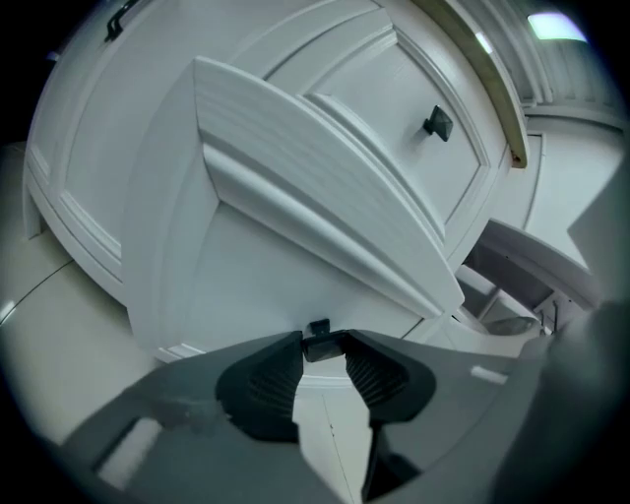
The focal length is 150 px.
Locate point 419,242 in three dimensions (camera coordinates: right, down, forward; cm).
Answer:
(10.3, -1.0, 13.1)

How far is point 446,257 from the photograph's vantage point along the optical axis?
15.6 cm

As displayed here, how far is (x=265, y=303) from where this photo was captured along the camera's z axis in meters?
0.120

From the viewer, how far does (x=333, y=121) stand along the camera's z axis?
3.26 inches

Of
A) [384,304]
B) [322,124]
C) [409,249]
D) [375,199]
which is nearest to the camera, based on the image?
[322,124]

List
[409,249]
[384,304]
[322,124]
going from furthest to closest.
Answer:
[384,304] → [409,249] → [322,124]

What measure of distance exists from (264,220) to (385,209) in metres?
0.094

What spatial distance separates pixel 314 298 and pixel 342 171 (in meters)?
0.105

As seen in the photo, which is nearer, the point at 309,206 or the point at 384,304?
the point at 309,206

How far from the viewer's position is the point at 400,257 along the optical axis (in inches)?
5.12

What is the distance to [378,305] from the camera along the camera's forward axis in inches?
5.85

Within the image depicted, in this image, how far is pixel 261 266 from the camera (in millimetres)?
108

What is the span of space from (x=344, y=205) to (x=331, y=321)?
111 mm

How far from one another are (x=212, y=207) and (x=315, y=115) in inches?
3.66

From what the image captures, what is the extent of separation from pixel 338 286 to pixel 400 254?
0.216 feet

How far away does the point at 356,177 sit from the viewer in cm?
10.0

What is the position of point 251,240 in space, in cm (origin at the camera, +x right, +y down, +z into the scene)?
(-4.6, -0.8, 10.0)

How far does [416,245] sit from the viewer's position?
0.131 metres

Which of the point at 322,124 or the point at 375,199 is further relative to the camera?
the point at 375,199

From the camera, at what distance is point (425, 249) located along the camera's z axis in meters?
0.138

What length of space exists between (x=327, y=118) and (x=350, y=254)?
100mm

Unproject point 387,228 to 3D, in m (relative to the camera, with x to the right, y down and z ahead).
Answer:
(0.059, -0.020, 0.117)

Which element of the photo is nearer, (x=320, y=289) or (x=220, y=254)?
(x=220, y=254)
